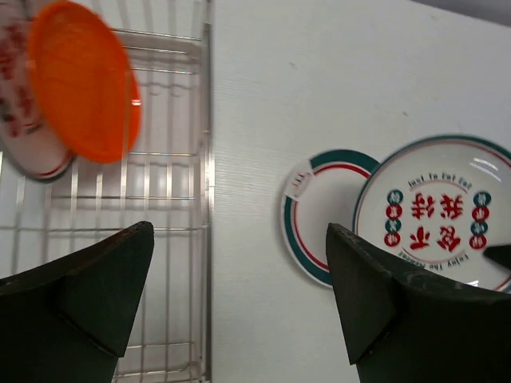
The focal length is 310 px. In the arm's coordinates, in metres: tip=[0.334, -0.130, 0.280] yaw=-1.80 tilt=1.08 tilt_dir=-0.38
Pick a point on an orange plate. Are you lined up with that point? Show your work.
Orange plate: at (82, 79)
Going straight down, the gripper lands at: (190, 242)
Gap right in the picture ~ -0.120 m
Gap up in the picture ~ 0.159 m
Picture right, in the arm's axes = (cos(yaw), sin(yaw)) = (cos(-1.80), sin(-1.80)) = (-0.227, -0.974)
Picture up, in the arm's axes = (-sin(yaw), cos(yaw)) = (0.974, -0.227)
Move = gap right * picture right + gap up * picture up = -0.120 * (-0.227, -0.974) + 0.159 * (0.974, -0.227) = (0.182, 0.081) m
Target = tip + move = (0.334, -0.130) + (0.182, 0.081) = (0.516, -0.049) m
Length of the move = sqrt(0.182**2 + 0.081**2) = 0.199 m
Lined up (within 0.02 m)? 0.199 >= 0.02, so no
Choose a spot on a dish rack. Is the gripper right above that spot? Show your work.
Dish rack: at (162, 183)
Going straight down, the gripper lands at: (190, 242)
Gap right in the picture ~ -0.039 m
Gap up in the picture ~ 0.074 m
Picture right, in the arm's axes = (cos(yaw), sin(yaw)) = (cos(-1.80), sin(-1.80)) = (-0.227, -0.974)
Picture up, in the arm's axes = (-sin(yaw), cos(yaw)) = (0.974, -0.227)
Move = gap right * picture right + gap up * picture up = -0.039 * (-0.227, -0.974) + 0.074 * (0.974, -0.227) = (0.081, 0.021) m
Target = tip + move = (0.334, -0.130) + (0.081, 0.021) = (0.415, -0.109) m
Length of the move = sqrt(0.081**2 + 0.021**2) = 0.084 m
Lined up (within 0.02 m)? 0.084 >= 0.02, so no
